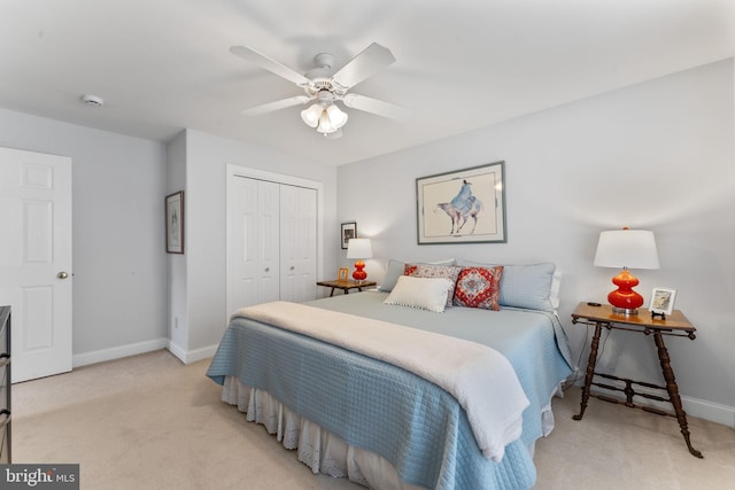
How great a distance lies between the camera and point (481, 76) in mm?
2246

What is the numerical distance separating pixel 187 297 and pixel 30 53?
2134mm

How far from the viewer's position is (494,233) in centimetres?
312

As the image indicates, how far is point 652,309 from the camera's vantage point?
2115 millimetres

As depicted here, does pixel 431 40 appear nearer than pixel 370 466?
No

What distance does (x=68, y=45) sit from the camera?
1.89 meters

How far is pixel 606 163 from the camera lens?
2.51m

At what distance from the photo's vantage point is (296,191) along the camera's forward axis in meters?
4.21

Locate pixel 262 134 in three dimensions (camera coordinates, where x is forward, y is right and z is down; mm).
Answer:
(3414, -1114, -1168)

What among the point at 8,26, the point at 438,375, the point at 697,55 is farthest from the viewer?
the point at 697,55

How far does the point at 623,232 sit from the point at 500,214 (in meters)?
1.05

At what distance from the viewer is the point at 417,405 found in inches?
52.0

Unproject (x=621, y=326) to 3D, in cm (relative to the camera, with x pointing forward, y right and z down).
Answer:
(244, 193, 62)

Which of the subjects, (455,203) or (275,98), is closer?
(275,98)

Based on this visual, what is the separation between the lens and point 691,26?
1762mm

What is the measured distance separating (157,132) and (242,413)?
9.48ft

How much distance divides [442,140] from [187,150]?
2645mm

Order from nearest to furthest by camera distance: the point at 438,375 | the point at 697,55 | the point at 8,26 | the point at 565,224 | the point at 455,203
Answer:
the point at 438,375 < the point at 8,26 < the point at 697,55 < the point at 565,224 < the point at 455,203

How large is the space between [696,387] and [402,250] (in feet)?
8.70

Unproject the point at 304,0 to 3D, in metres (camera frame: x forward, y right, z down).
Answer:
(1.55, -0.30, -1.17)

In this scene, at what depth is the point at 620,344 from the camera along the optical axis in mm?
2467

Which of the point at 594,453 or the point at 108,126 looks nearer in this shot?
the point at 594,453

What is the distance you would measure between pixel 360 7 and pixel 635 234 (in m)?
2.16
